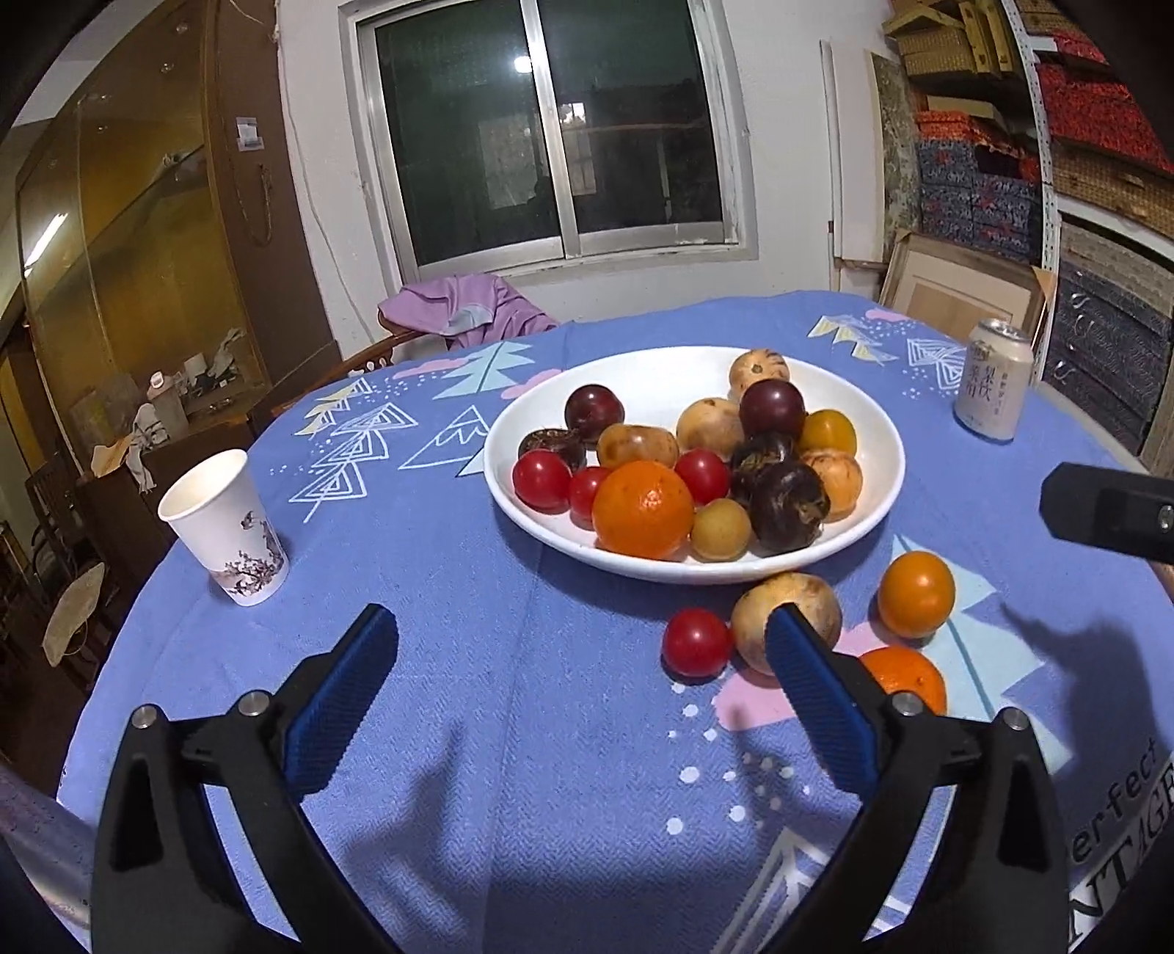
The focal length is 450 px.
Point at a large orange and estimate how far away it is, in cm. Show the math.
Location: (642, 514)
Opposite edges: (594, 501), (693, 516)
Size in the image = sqrt((693 - 594)^2 + (516 - 501)^2) = 100 px
Physical size: about 4.4 cm
Distance from the camera = focal length * physical size / size in the image = 450 * 4.4 / 100 = 19.8 cm
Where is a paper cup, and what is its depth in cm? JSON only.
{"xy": [213, 511], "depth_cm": 19.3}
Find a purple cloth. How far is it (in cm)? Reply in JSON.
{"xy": [470, 310], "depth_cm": 101.0}
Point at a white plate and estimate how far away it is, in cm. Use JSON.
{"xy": [658, 382], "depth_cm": 35.8}
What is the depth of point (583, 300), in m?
1.32
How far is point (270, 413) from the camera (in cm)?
89.8
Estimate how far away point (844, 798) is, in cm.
11.0
